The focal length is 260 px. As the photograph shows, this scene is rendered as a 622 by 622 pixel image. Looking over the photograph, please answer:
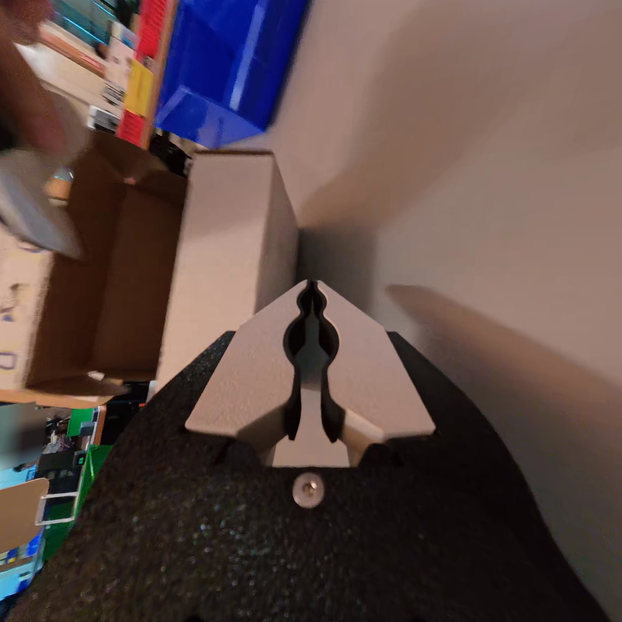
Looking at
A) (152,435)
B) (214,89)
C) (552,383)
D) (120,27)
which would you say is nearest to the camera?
(152,435)

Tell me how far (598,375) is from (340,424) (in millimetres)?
104

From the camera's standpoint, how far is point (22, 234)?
131mm

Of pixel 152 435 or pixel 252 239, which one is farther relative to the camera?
pixel 252 239

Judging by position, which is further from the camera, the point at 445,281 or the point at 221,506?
the point at 445,281

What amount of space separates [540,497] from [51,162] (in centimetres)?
26.2

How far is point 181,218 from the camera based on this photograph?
0.683 feet

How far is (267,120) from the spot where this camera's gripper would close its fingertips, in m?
0.316

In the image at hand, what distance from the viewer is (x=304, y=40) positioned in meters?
0.314

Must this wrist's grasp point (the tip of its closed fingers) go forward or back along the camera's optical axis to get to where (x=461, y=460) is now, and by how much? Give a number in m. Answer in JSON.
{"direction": "back", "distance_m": 0.094}

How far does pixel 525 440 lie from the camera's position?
0.363 ft

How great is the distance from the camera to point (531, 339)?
11.4 centimetres

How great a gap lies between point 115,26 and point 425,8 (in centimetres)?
259.2

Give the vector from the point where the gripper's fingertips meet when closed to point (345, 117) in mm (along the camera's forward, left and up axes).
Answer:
(80, -31, 158)

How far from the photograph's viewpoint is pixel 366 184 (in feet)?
0.664

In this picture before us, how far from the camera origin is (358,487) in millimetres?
51

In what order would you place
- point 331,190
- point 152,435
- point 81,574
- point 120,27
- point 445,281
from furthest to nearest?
point 120,27
point 331,190
point 445,281
point 152,435
point 81,574

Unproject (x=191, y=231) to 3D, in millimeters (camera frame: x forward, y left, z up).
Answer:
(156, 71, 47)

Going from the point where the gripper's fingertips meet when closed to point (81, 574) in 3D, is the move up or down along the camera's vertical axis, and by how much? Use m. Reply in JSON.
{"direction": "down", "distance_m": 0.056}

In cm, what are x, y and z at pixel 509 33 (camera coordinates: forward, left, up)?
(14.0, -10.6, 14.8)

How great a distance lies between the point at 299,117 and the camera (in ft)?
0.965

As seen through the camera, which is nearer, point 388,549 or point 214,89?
point 388,549

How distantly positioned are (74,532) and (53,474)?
2.355 meters

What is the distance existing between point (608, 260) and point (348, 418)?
12.0 centimetres

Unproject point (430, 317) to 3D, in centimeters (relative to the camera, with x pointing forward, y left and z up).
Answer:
(14.9, -6.8, -0.4)

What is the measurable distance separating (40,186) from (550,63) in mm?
245

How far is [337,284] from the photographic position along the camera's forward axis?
20.9 cm
